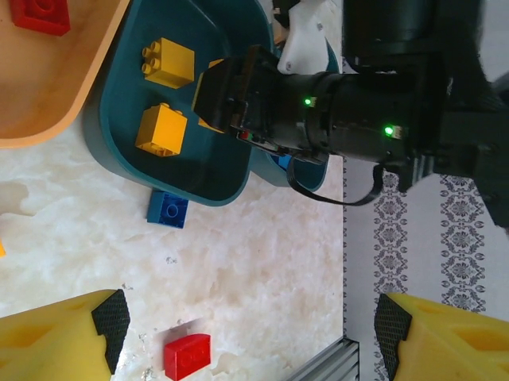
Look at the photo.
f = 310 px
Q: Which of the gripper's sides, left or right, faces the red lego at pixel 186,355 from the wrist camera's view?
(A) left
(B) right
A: (A) left
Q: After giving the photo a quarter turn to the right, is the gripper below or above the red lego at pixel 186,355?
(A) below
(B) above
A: (A) below
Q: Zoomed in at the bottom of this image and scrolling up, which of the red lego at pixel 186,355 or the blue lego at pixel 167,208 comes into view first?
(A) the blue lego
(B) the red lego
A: (B) the red lego
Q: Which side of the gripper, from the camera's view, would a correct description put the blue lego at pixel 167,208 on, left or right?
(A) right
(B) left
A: (B) left
